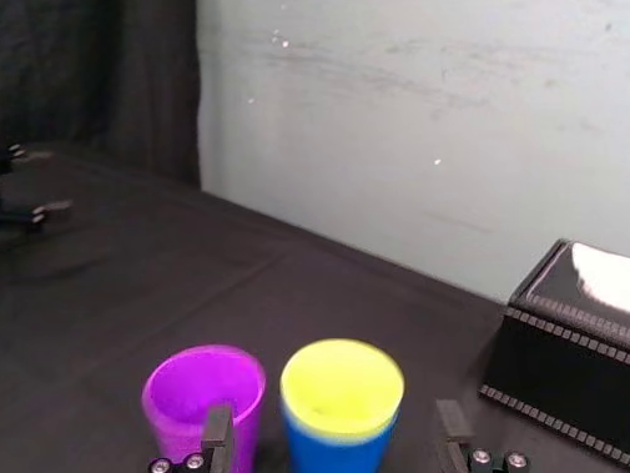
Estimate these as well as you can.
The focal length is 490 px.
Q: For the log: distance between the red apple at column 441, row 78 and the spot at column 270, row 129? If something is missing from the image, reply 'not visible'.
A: not visible
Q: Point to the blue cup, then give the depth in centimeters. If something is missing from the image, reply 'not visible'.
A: column 331, row 469, 24.6 cm
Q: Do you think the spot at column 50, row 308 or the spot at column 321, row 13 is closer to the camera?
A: The spot at column 50, row 308.
